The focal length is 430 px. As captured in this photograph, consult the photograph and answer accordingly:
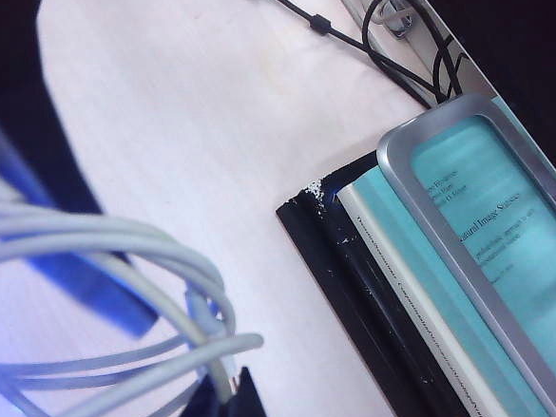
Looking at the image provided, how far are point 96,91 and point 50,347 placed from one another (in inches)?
8.81

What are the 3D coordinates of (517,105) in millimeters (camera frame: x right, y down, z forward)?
(154, -66, 281)

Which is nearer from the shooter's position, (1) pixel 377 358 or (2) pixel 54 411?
(2) pixel 54 411

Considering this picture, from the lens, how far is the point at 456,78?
470 mm

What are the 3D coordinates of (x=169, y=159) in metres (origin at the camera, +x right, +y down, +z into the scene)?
(-0.100, -0.046, 0.397)

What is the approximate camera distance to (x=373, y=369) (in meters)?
0.380

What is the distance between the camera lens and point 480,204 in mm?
358

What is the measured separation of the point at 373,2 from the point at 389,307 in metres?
0.293

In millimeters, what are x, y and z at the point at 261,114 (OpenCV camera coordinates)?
(-17, -97, 444)

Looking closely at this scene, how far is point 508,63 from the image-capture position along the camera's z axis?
0.273 metres

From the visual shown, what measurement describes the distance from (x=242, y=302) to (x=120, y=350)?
10.3 centimetres

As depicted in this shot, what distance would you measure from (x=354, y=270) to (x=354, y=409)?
119 mm

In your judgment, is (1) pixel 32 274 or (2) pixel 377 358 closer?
(1) pixel 32 274

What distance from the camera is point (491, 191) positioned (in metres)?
0.366

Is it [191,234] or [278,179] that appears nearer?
[191,234]

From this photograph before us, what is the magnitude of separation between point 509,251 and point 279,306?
19.4 centimetres

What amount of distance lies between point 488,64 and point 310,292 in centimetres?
23.0

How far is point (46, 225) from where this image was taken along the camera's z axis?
0.257 ft

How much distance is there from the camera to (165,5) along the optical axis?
452 mm

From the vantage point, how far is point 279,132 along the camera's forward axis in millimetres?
443

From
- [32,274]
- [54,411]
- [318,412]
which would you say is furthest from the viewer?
[318,412]

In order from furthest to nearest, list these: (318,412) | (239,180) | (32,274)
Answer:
1. (239,180)
2. (318,412)
3. (32,274)

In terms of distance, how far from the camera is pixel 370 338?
0.370 metres
